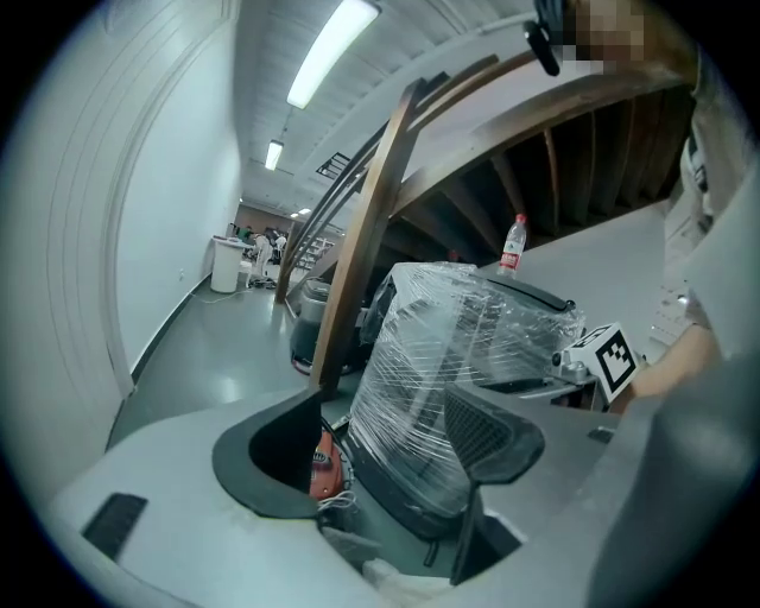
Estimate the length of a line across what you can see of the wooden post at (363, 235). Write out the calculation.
Actual size ~ 18.7 cm
Edges: (347, 231), (380, 241)
Apparent size = sqrt((380 - 347)**2 + (241 - 231)**2) = 34 px
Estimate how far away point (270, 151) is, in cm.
179.9
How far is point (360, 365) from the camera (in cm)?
154.8
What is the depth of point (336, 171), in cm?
312.1
